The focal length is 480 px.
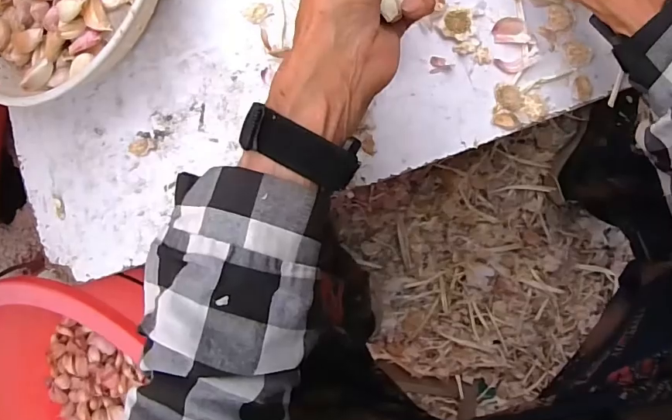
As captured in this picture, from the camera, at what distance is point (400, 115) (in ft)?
1.137

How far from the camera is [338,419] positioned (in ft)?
1.088

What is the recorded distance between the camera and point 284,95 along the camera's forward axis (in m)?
0.221

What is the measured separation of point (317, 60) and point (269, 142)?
0.146ft

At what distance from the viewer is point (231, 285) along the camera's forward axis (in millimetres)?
213

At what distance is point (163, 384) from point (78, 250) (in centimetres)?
20.3

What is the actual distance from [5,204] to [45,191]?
0.195 m

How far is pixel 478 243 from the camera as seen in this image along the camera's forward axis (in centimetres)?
65.0

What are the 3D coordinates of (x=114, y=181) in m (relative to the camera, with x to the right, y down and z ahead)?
(-0.179, -0.017, 0.355)

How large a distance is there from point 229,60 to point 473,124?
194 millimetres

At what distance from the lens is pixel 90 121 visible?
0.349 metres

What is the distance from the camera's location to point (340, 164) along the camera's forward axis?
0.238 metres

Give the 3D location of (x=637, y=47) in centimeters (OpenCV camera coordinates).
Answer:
(17.7, -9.3, 22.9)

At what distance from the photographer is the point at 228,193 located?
0.226 metres

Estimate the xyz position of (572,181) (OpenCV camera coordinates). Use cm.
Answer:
(31.2, -3.1, 57.9)

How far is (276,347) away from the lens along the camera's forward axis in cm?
22.1
